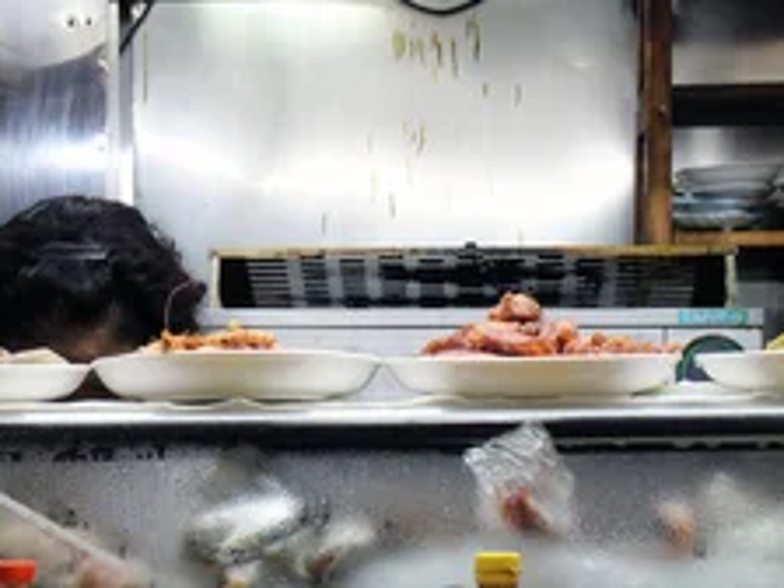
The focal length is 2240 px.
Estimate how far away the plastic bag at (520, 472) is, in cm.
346.5
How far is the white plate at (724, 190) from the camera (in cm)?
720.1
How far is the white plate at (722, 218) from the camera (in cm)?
718.8
